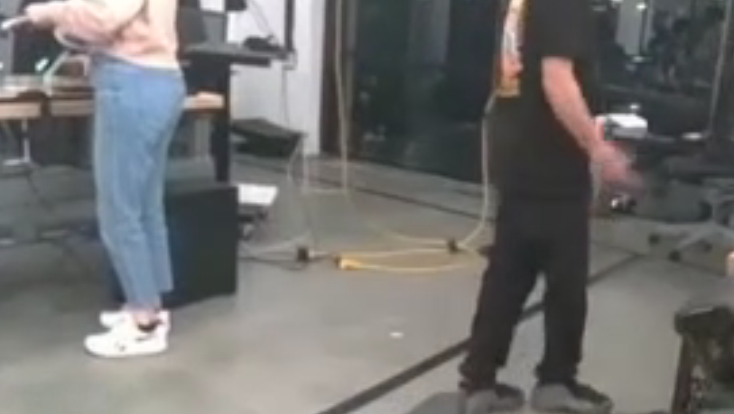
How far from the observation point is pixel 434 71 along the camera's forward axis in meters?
5.72

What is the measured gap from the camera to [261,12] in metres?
5.28

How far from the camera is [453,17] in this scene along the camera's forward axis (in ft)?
18.38

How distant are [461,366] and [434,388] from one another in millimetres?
131

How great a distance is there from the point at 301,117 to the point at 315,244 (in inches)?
43.92

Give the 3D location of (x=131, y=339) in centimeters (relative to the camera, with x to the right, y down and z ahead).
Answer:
(-86.1, 50.6, 350.5)

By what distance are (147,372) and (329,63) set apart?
3013 mm

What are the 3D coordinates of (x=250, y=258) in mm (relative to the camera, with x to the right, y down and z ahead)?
(-579, 276, 4779)

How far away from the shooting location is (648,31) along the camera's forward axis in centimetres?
505.3

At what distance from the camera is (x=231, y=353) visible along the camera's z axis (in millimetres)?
3556

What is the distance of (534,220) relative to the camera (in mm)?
2804

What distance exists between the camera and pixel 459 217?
5730mm

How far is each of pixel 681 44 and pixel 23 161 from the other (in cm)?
346.2

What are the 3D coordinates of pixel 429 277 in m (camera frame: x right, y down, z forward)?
(0.335, 0.368, 4.596)

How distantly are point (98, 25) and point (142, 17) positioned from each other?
151 millimetres

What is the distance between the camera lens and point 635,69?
5.10 m

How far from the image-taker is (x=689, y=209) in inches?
213.65
